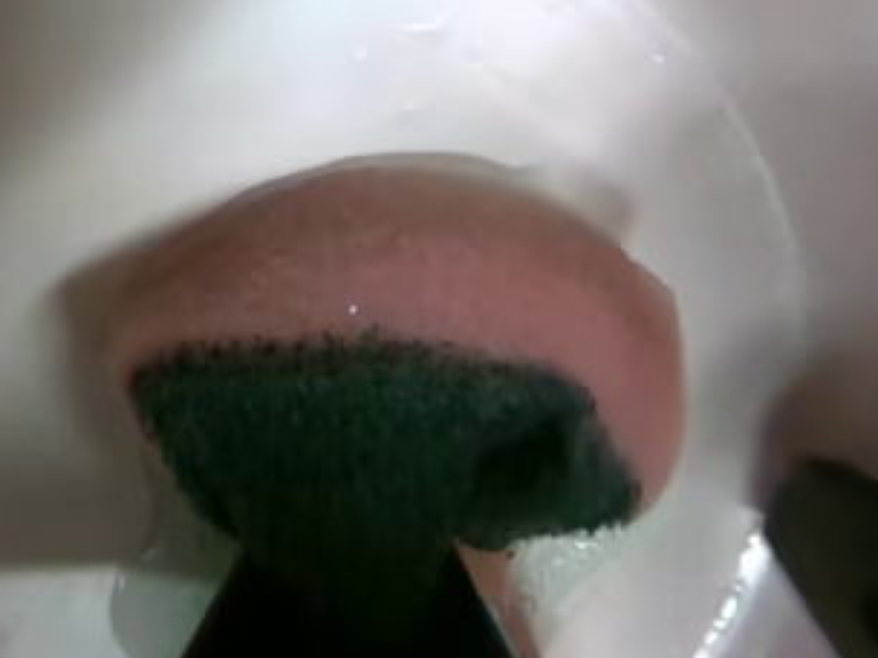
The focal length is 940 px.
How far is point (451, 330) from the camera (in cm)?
8.7
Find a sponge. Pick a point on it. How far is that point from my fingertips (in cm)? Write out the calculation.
Where the fingertips would meet: pixel (338, 548), depth ≈ 9.5 cm
Sponge: pixel (391, 344), depth ≈ 8.5 cm
Forward = object depth - fingertip depth = 8.5 - 9.5 = -1.0 cm
Right of the fingertips ≈ 0.5 cm
Down from the fingertips ≈ -2.2 cm
Distance = √(forward² + right² + down²) = √((-1.0)² + 0.5² + (-2.2)²) = 2.5 cm
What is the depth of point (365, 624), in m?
0.076
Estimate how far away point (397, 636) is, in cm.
6.8
